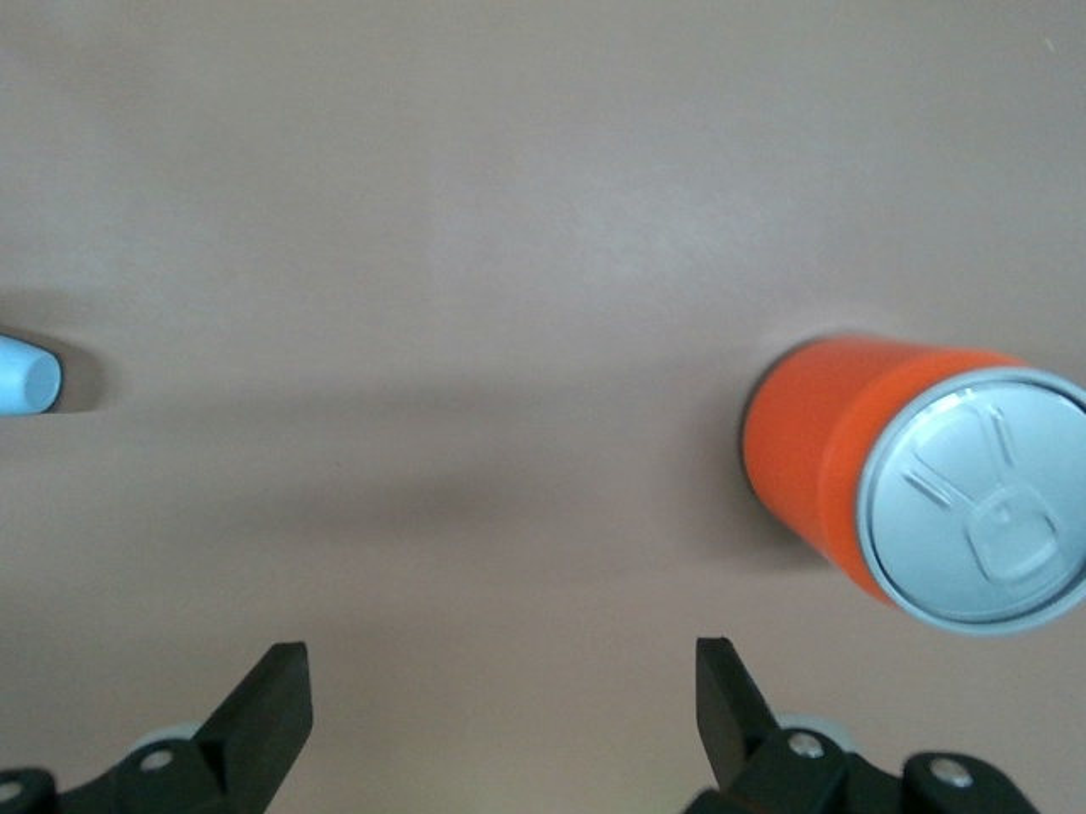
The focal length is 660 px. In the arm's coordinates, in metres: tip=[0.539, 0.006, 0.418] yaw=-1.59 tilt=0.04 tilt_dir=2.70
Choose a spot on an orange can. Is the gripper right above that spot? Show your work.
Orange can: at (925, 465)
Going straight down, the gripper lands at: (538, 405)
Error right in the picture ≈ 0.232 m
Error up in the picture ≈ -0.012 m
Picture right, in the arm's axes = (cos(yaw), sin(yaw)) = (cos(-1.59), sin(-1.59)) = (-0.019, -1.000)
Picture up, in the arm's axes = (-sin(yaw), cos(yaw)) = (1.000, -0.019)
Move = error right × picture right + error up × picture up = 0.232 × (-0.019, -1.000) + (-0.012) × (1.000, -0.019) = (-0.016, -0.232) m
New position = tip + move = (0.539, 0.006) + (-0.016, -0.232) = (0.523, -0.226) m
Distance to move = √((-0.016)² + (-0.232)²) = 0.233 m
Lined up (within 0.02 m)? 0.233 ≥ 0.02, so no
